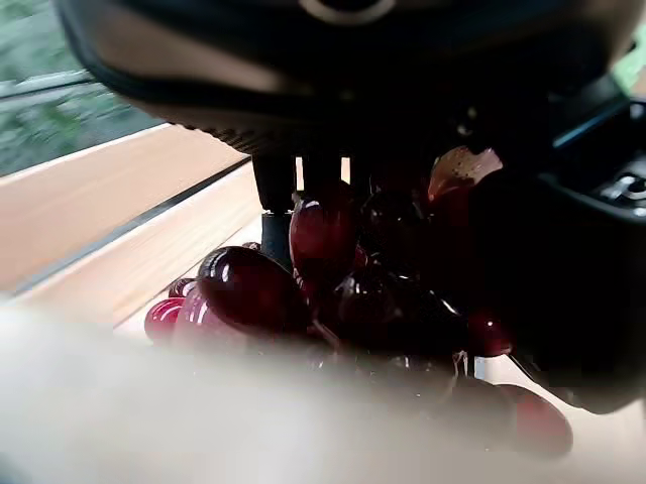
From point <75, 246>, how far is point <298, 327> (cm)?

26.5cm

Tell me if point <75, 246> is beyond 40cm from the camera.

no

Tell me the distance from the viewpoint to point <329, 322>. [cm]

7.3cm

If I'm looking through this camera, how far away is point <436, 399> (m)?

0.072m

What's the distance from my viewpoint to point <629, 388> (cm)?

6.3cm

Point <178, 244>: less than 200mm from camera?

no

